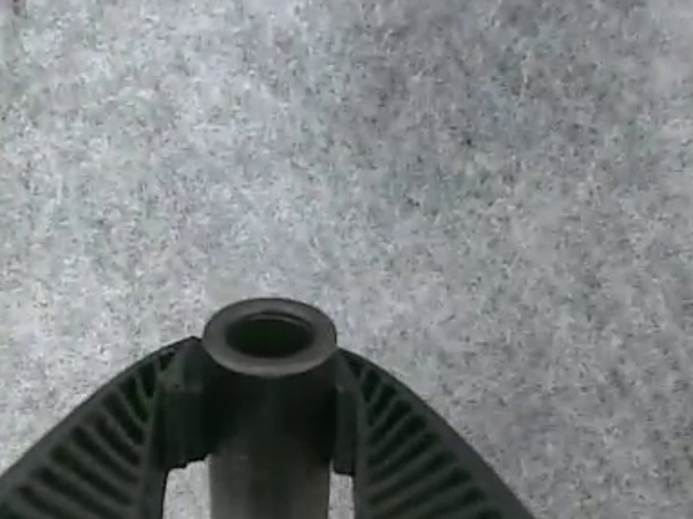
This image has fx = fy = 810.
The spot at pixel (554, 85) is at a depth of 19 centimeters.
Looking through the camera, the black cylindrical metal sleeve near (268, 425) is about 12 centimeters away.
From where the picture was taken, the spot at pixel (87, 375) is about 21 centimeters away.
